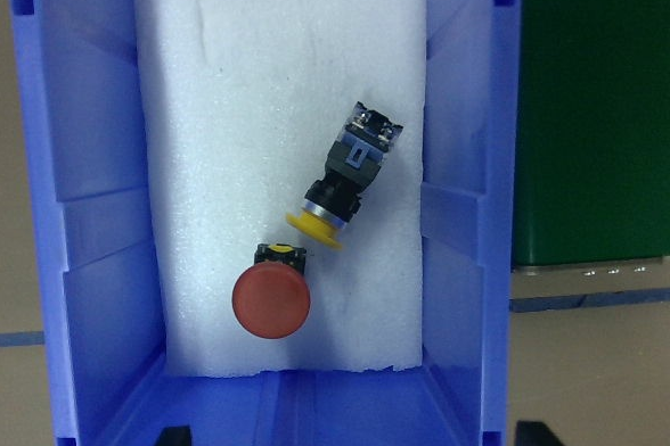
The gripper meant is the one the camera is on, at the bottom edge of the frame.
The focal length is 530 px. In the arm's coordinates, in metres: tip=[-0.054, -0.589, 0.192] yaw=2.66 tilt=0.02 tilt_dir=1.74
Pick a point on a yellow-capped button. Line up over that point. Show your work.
Yellow-capped button: at (317, 225)
Where the gripper would land: (326, 304)
Error right in the image ~ -0.006 m
Error up in the image ~ 0.052 m
Image right, in the arm's axes = (cos(yaw), sin(yaw)) = (cos(2.66), sin(2.66)) = (-0.886, 0.463)
Image up, in the arm's axes = (-sin(yaw), cos(yaw)) = (-0.463, -0.886)
Move = error right * image right + error up * image up = -0.006 * (-0.886, 0.463) + 0.052 * (-0.463, -0.886) = (-0.019, -0.049) m
Goal = tip + move = (-0.054, -0.589) + (-0.019, -0.049) = (-0.073, -0.638) m
Distance to move = sqrt((-0.019)**2 + (-0.049)**2) = 0.053 m
Lined up to begin with (within 0.02 m)? 0.053 >= 0.02, so no
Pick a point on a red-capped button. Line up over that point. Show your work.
Red-capped button: at (272, 303)
Where the gripper would land: (326, 304)
Error right in the image ~ -0.028 m
Error up in the image ~ 0.019 m
Image right, in the arm's axes = (cos(yaw), sin(yaw)) = (cos(2.66), sin(2.66)) = (-0.886, 0.463)
Image up, in the arm's axes = (-sin(yaw), cos(yaw)) = (-0.463, -0.886)
Move = error right * image right + error up * image up = -0.028 * (-0.886, 0.463) + 0.019 * (-0.463, -0.886) = (0.016, -0.030) m
Goal = tip + move = (-0.054, -0.589) + (0.016, -0.030) = (-0.038, -0.619) m
Distance to move = sqrt(0.016**2 + (-0.030)**2) = 0.034 m
Lined up to begin with (within 0.02 m)? 0.034 >= 0.02, so no
